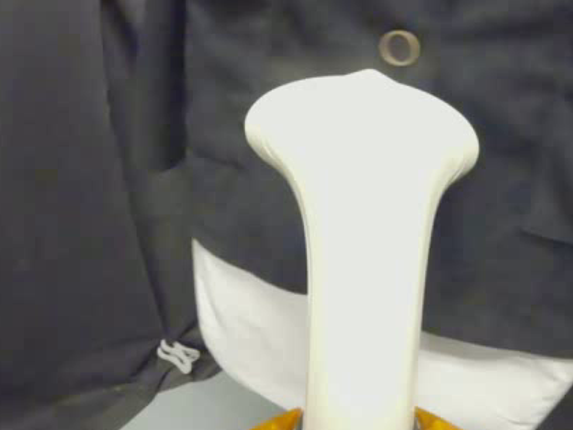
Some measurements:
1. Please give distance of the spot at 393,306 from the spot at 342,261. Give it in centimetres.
roughly 2.1 centimetres
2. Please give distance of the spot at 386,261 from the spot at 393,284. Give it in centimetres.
roughly 0.8 centimetres
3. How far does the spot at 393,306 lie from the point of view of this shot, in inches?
4.9 inches or so.
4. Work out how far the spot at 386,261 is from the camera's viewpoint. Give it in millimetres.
The depth is 130 millimetres.
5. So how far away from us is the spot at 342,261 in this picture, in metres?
Close to 0.132 metres.
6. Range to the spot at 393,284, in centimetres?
It's about 12.7 centimetres away.
